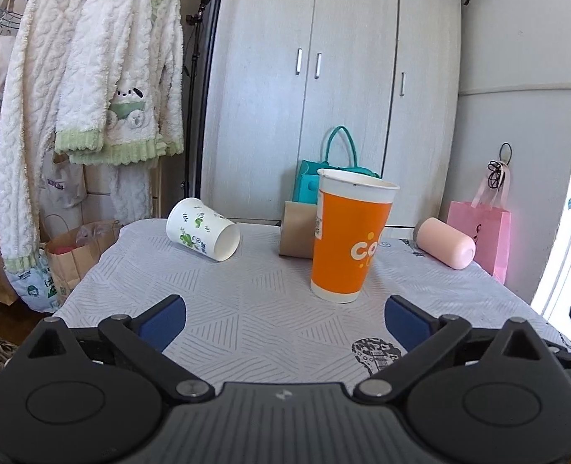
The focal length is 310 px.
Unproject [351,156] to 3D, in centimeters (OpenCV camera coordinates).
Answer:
(25.1, -28.7, 114.8)

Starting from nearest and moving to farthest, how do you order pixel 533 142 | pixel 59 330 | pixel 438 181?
1. pixel 59 330
2. pixel 533 142
3. pixel 438 181

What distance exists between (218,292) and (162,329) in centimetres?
22.0

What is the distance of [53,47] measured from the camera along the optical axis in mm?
579

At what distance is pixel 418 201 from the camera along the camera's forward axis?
1.29 m

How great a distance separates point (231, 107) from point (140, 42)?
1.427ft

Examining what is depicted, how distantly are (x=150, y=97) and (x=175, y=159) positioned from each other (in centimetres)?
58.0

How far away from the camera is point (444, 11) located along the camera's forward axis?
1.00 m

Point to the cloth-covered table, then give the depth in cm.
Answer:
(236, 301), 31.9 cm

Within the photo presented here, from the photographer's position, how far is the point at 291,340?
27.0cm

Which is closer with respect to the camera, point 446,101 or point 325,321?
point 325,321

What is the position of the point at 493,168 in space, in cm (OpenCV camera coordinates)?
(76.3, -22.7, 94.1)

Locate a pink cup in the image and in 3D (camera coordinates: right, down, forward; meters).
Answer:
(445, 243), at (0.268, 0.020, 0.474)

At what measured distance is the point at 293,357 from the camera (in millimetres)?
248

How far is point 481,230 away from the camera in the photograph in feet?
3.16

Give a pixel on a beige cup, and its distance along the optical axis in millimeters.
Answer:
(295, 233), 411 millimeters

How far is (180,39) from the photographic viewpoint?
0.85 meters

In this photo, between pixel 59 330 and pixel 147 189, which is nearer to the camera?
pixel 59 330

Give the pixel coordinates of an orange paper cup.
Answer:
[345,239]

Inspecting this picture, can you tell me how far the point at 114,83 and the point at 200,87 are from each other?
0.45 metres

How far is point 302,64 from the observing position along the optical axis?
3.313 feet
